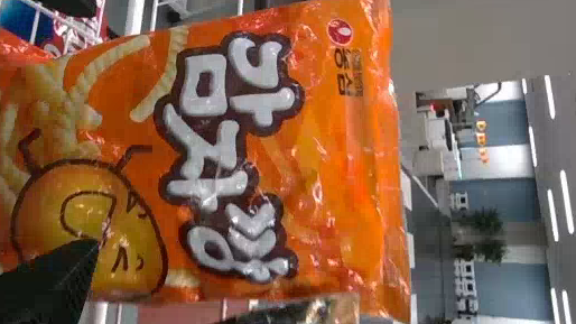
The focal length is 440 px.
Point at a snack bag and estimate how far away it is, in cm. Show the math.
Position in the image: (224, 150)
Endpoints: (181, 27), (201, 298)
Span in pixels = √((201 − 181)² + (298 − 27)²) = 272 px
Physical span ≈ 13.8 cm
Depth = focal length × physical span / span in pixels = 440 × 13.8 / 272 = 22.3 cm
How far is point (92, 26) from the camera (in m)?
0.321
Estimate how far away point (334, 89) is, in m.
0.215
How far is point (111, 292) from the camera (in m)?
0.218
